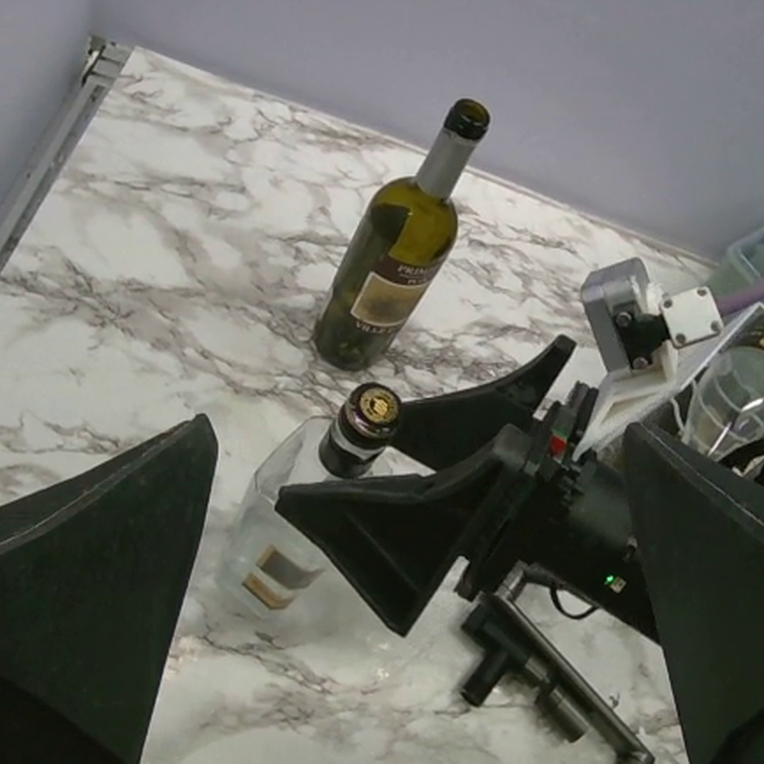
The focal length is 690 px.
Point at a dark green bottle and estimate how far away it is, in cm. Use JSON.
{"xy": [402, 243], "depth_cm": 52.9}
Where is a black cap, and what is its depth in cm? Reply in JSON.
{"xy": [469, 120], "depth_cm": 45.8}
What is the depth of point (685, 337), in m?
0.27
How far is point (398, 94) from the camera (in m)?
0.84
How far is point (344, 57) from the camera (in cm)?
80.2
